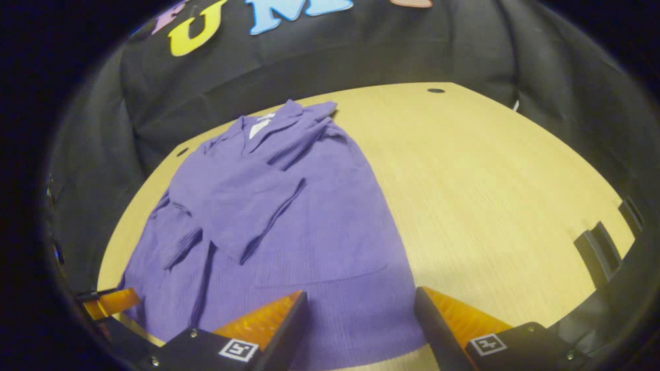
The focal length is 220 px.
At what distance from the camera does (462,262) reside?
0.444 ft

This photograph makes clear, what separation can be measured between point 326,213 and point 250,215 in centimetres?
8.7

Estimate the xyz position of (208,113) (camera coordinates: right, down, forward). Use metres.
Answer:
(-0.500, -0.344, 0.707)

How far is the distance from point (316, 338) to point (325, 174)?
0.20m

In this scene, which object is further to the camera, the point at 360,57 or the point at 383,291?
the point at 360,57

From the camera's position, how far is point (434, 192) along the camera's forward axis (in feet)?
0.67

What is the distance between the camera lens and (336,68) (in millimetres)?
607

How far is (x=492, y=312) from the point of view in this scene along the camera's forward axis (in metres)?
0.09

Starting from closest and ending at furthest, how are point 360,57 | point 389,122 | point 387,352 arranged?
point 387,352 → point 389,122 → point 360,57

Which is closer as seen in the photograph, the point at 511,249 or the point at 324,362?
the point at 324,362

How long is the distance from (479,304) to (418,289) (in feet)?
0.18

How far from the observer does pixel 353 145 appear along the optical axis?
0.954 ft

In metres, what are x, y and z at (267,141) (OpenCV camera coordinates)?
(-0.124, -0.099, 0.396)

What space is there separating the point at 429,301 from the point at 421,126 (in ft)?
1.06

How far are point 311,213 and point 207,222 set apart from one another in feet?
0.42

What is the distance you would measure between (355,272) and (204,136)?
77.2 cm

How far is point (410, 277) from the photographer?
0.14 meters

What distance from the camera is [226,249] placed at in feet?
0.62

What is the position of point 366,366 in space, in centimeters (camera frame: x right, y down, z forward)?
(1.8, 13.7, 8.9)

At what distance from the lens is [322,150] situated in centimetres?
32.2

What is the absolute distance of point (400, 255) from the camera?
0.15 metres

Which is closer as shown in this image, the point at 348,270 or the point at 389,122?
the point at 348,270

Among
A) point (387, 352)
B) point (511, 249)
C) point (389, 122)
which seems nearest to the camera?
point (387, 352)
